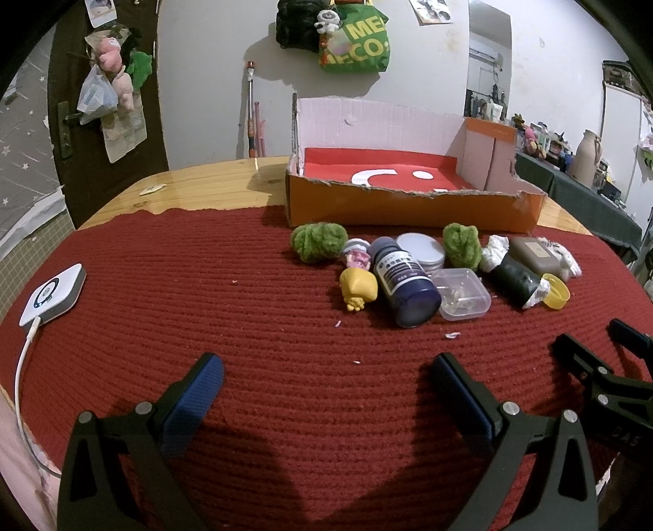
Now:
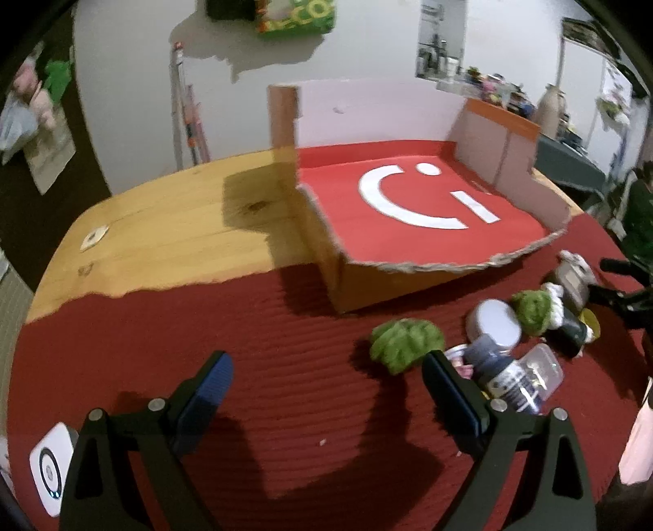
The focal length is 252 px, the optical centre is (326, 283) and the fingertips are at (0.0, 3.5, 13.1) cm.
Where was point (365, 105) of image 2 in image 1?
[371, 120]
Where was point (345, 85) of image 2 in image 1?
[357, 103]
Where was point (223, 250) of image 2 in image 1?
[237, 199]
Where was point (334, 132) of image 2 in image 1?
[343, 140]
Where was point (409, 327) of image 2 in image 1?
[317, 225]
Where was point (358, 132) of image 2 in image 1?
[364, 140]
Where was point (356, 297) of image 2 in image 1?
[302, 211]
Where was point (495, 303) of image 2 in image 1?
[424, 236]
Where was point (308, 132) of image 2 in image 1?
[318, 136]
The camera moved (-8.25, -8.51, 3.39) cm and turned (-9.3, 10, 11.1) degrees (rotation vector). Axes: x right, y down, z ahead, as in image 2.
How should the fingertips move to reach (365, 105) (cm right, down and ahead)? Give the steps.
In image 1: (371, 120)
Lens distortion: too large to triangulate
Depth by eye ≈ 23.4 cm
Right of the camera ≈ 4.5 cm
Down from the camera ≈ -20.3 cm
Offset = (right, down, depth) - fingertips = (4.5, -20.3, 23.4) - (0.0, 3.5, 13.1) = (4.5, -23.8, 10.3) cm
Between the fingers? no
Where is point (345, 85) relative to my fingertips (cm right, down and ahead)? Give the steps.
In image 1: (357, 103)
Lens distortion: too large to triangulate
Depth by eye ≈ 21.0 cm
Right of the camera ≈ 2.1 cm
Down from the camera ≈ -21.5 cm
Offset = (right, down, depth) - fingertips = (2.1, -21.5, 21.0) - (0.0, 3.5, 13.1) = (2.1, -25.0, 7.9) cm
Between the fingers? no
